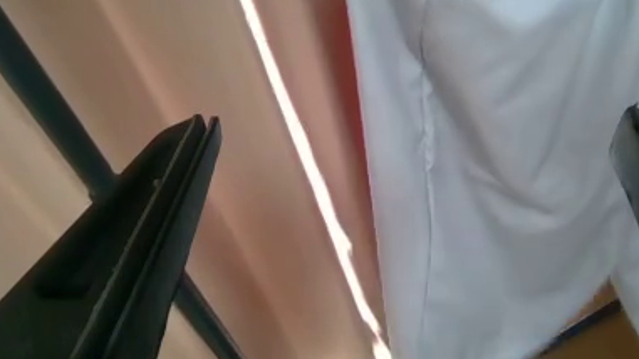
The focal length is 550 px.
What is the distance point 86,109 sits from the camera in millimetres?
471

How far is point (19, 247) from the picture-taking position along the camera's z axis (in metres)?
0.51

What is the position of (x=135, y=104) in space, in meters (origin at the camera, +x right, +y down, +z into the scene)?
(-0.156, -0.065, 0.482)

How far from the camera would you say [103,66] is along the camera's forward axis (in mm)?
450

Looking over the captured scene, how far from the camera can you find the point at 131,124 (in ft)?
1.62

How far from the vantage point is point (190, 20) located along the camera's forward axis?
437mm

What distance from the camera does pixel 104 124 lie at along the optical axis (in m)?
0.49

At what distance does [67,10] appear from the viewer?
41.3cm

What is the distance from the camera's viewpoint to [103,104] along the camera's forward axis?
0.47 metres

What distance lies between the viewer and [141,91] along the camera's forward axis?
474 millimetres
